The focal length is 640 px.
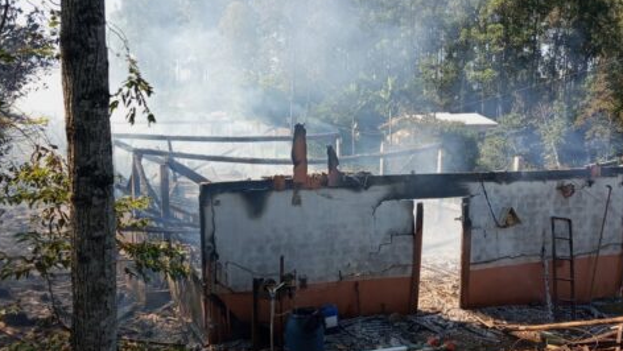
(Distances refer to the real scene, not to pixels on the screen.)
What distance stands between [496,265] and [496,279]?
0.24m

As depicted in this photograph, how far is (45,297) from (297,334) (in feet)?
24.0

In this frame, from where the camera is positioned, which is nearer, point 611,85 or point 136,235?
point 136,235

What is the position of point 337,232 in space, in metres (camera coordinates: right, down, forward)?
(0.42, 0.93, 10.29)

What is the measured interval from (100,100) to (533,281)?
9.83 m

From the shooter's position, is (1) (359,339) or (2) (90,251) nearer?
(2) (90,251)

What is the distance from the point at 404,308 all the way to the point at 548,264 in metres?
2.96

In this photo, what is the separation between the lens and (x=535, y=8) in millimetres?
31937

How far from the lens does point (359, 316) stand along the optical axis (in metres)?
10.6

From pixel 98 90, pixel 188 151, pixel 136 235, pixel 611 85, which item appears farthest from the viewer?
pixel 188 151

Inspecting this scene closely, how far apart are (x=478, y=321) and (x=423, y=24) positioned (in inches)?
974

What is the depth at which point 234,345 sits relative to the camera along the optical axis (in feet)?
31.2

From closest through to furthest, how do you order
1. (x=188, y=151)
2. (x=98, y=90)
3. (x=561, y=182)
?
(x=98, y=90) < (x=561, y=182) < (x=188, y=151)

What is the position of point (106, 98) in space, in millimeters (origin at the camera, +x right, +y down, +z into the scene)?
(-1162, -435, 3700)

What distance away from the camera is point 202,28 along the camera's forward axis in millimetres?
57232

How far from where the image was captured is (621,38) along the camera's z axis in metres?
30.6

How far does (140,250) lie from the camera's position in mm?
6200

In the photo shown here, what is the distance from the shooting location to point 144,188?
13149 millimetres

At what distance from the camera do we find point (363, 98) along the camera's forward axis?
3437 centimetres

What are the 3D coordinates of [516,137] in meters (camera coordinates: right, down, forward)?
(9.06, -1.65, 28.24)

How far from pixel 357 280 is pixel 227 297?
2203 millimetres

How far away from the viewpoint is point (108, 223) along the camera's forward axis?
3751mm

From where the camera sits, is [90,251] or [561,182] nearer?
[90,251]
